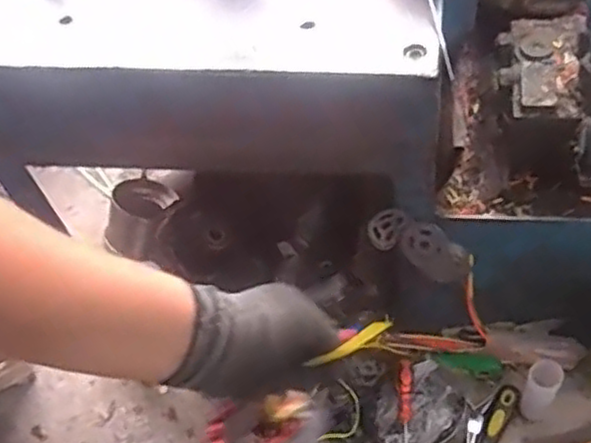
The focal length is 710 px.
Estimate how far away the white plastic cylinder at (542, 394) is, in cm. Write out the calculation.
Edge pixels: (553, 360), (529, 421)
Real span ≈ 7.9 cm
Apparent span = √((553 - 529)² + (421 - 360)²) = 66 px
Depth = focal length · real span / apparent span = 710 · 7.9 / 66 = 85.0 cm
